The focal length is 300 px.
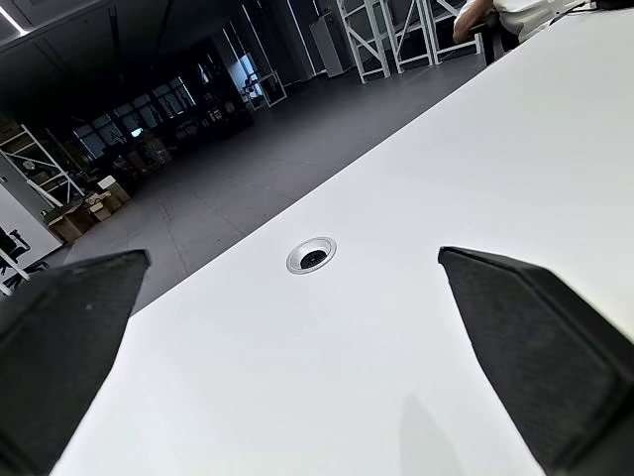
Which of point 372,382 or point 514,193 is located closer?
point 372,382

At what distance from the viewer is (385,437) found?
0.165m

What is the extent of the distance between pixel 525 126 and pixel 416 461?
16.16 inches

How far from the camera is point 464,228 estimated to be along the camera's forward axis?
11.07 inches

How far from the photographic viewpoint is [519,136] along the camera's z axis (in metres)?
0.370

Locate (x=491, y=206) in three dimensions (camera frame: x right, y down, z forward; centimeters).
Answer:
(16.9, -4.3, 28.9)

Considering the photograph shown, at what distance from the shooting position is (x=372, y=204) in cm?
38.9

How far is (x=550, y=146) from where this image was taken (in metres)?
0.325

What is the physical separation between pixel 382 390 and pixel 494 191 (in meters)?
0.236

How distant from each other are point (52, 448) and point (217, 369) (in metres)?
0.220

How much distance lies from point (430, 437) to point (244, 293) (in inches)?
9.48

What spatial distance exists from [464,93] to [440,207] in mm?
362

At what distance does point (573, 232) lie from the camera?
0.224 m

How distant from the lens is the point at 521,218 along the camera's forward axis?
0.851ft

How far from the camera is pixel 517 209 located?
271mm

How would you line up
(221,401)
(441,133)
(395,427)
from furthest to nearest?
(441,133) > (221,401) > (395,427)

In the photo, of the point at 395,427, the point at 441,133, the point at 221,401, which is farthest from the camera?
the point at 441,133

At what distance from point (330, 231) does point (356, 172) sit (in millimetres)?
169

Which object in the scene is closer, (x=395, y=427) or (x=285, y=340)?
(x=395, y=427)

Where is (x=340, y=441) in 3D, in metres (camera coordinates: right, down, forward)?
(0.014, 0.110, 0.173)

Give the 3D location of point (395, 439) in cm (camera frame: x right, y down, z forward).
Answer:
(4.3, 10.2, 16.2)

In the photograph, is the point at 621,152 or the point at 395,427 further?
the point at 621,152

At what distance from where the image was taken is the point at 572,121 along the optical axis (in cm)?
34.3
